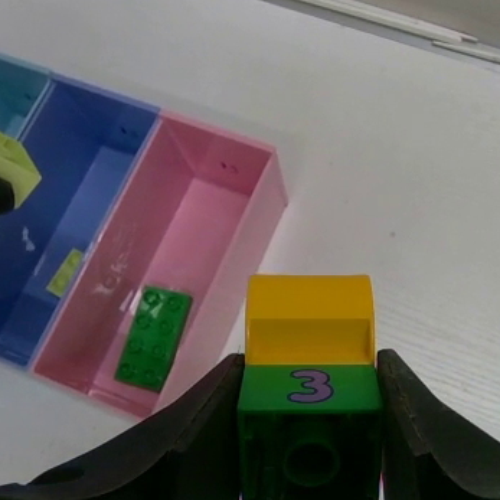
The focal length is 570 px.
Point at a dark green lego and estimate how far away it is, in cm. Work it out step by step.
Location: (163, 309)
Opposite edges: (138, 385), (169, 291)
Span in the image = sqrt((169 - 138)**2 + (385 - 291)**2) = 99 px
Physical span ~ 6.2 cm
Distance from the camera = focal length * physical span / span in the image = 570 * 6.2 / 99 = 35.7 cm
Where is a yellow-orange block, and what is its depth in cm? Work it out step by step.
Location: (304, 319)
Opposite edges: (247, 319), (373, 319)
Span in the image = 373 - 247 = 126 px
Physical span ~ 3.1 cm
Distance from the camera = focal length * physical span / span in the image = 570 * 3.1 / 126 = 14.0 cm
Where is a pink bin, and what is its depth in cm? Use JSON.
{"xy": [195, 215], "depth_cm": 39.3}
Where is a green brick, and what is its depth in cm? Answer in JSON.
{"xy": [310, 420], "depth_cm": 12.0}
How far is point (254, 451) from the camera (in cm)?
12.0
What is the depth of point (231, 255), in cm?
31.6
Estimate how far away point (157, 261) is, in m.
0.385
